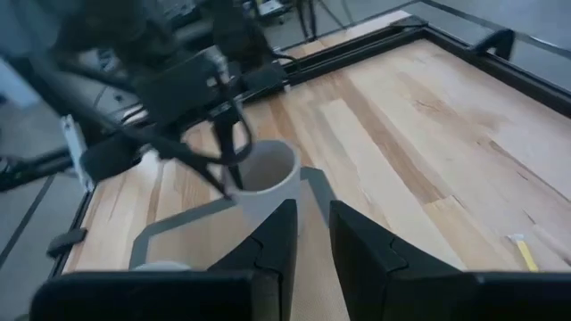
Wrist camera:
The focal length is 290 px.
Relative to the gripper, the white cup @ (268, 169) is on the left.
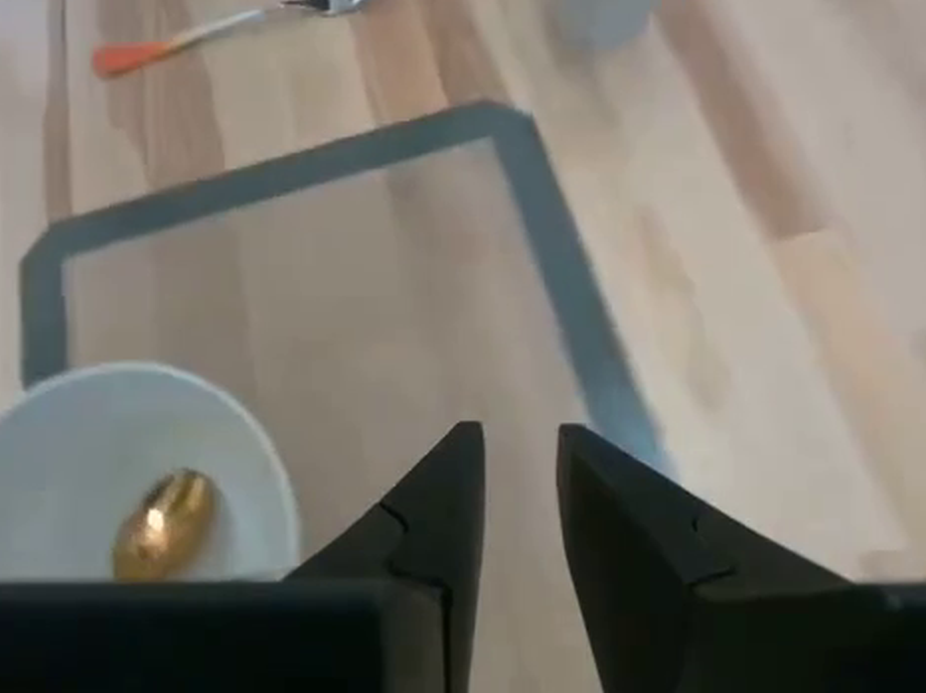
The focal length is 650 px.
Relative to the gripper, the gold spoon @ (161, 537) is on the left.
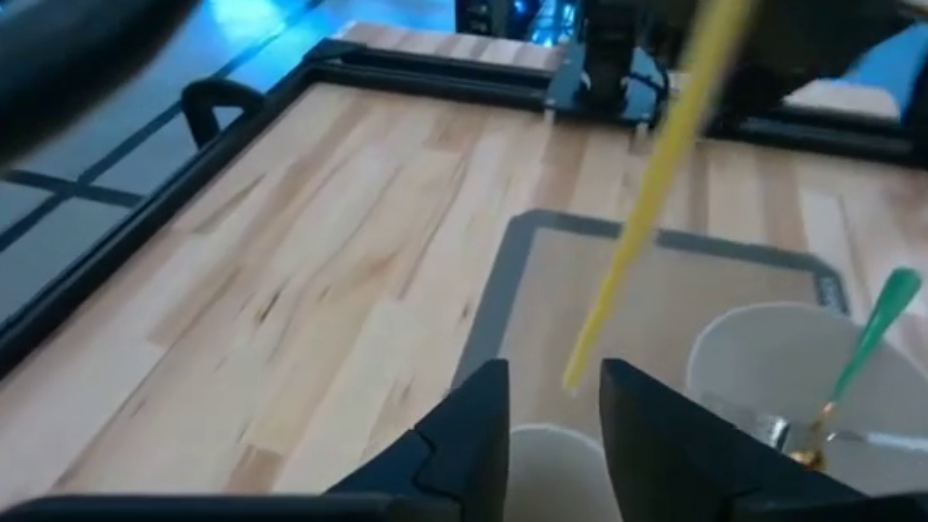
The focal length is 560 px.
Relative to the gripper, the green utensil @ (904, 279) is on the right.
